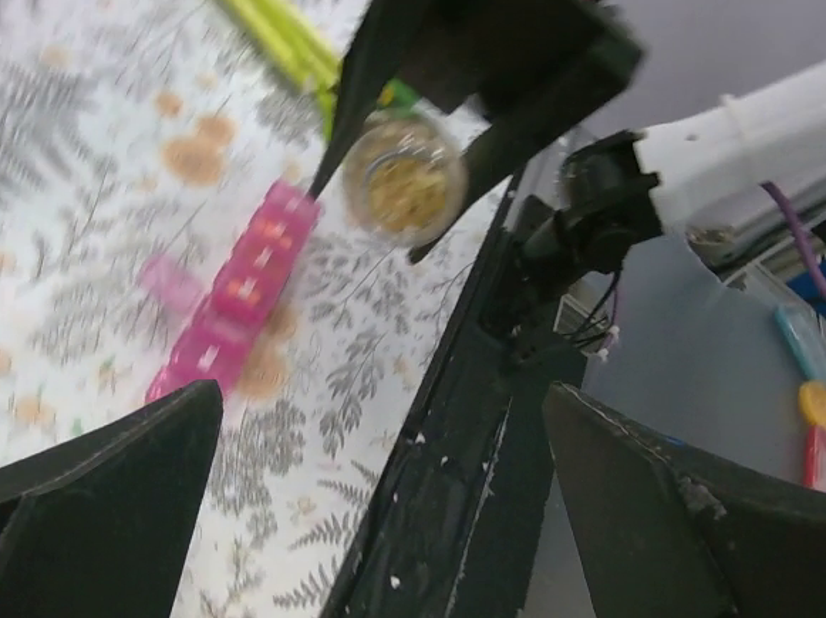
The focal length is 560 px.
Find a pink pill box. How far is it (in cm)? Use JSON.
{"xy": [215, 344], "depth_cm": 33.6}
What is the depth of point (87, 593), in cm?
8.5
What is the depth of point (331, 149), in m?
0.241
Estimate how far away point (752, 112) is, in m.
0.379
